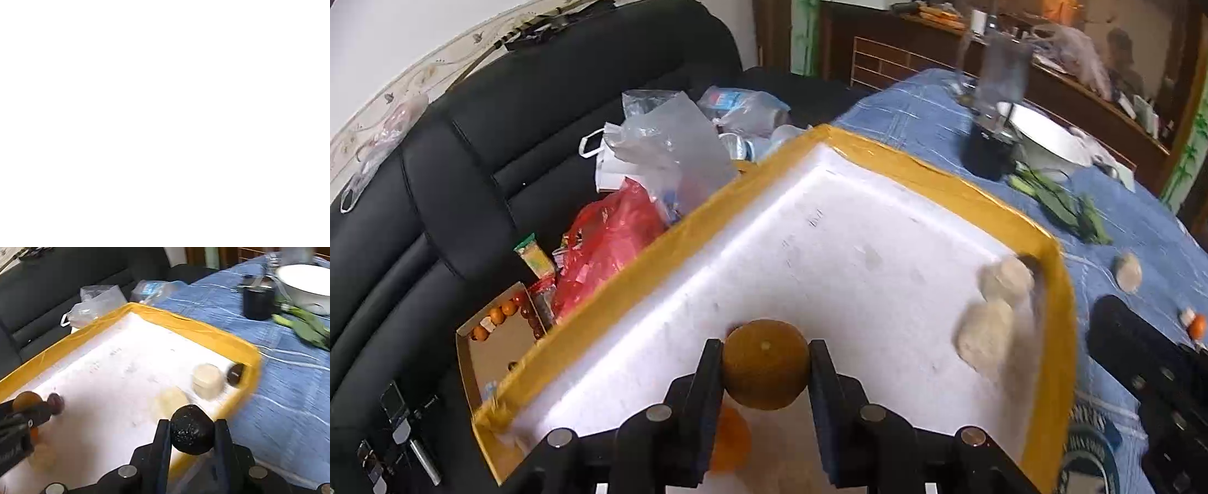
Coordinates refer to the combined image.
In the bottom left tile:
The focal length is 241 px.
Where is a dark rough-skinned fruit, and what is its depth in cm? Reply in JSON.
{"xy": [192, 430], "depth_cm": 11.0}
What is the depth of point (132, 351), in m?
0.328
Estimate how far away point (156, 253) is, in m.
1.143
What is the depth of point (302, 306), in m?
0.343
